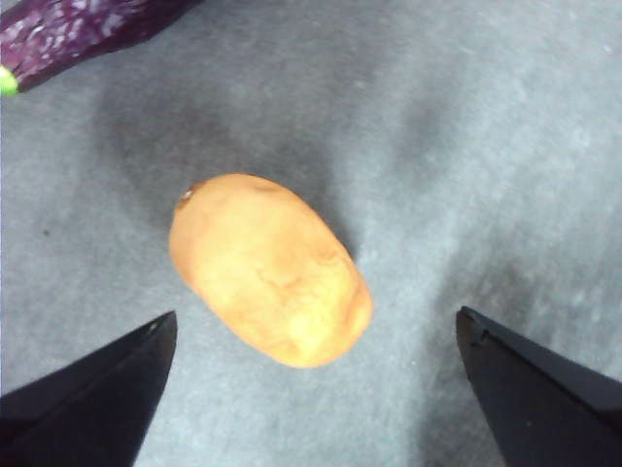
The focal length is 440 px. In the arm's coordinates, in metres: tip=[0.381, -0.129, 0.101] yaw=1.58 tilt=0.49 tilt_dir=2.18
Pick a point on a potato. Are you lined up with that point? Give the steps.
Potato: at (268, 269)
Spot straight below the gripper: (284, 301)
Error right in the image ~ -0.006 m
Error up in the image ~ 0.012 m
Image right, in the arm's axes = (cos(yaw), sin(yaw)) = (cos(1.58), sin(1.58)) = (-0.009, 1.000)
Image up, in the arm's axes = (-sin(yaw), cos(yaw)) = (-1.000, -0.009)
Move = error right * image right + error up * image up = -0.006 * (-0.009, 1.000) + 0.012 * (-1.000, -0.009) = (-0.012, -0.006) m
New position = tip + move = (0.381, -0.129) + (-0.012, -0.006) = (0.369, -0.135) m
Length of the move = sqrt((-0.012)**2 + (-0.006)**2) = 0.013 m
Lined up (within 0.02 m)? 0.013 < 0.02, so yes
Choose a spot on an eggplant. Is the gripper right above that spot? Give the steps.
Eggplant: at (77, 34)
Spot straight below the gripper: (284, 301)
Error right in the image ~ -0.064 m
Error up in the image ~ 0.095 m
Image right, in the arm's axes = (cos(yaw), sin(yaw)) = (cos(1.58), sin(1.58)) = (-0.009, 1.000)
Image up, in the arm's axes = (-sin(yaw), cos(yaw)) = (-1.000, -0.009)
Move = error right * image right + error up * image up = -0.064 * (-0.009, 1.000) + 0.095 * (-1.000, -0.009) = (-0.094, -0.065) m
New position = tip + move = (0.381, -0.129) + (-0.094, -0.065) = (0.287, -0.194) m
Length of the move = sqrt((-0.094)**2 + (-0.065)**2) = 0.114 m
Lined up (within 0.02 m)? 0.114 >= 0.02, so no
